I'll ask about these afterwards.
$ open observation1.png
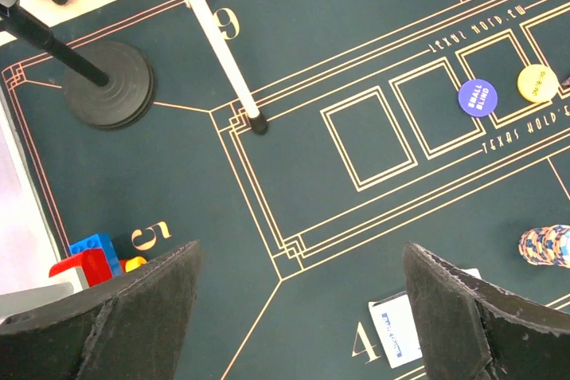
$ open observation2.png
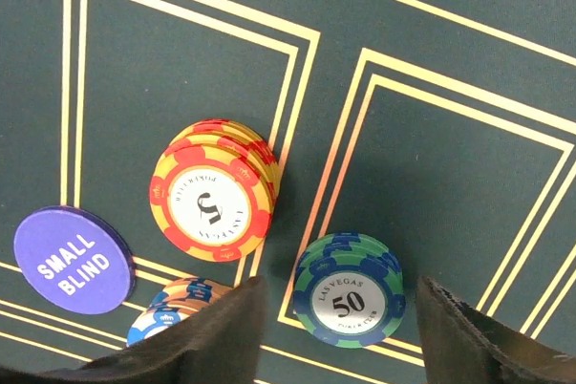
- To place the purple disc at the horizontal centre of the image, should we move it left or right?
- right
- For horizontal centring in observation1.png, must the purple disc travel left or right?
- left
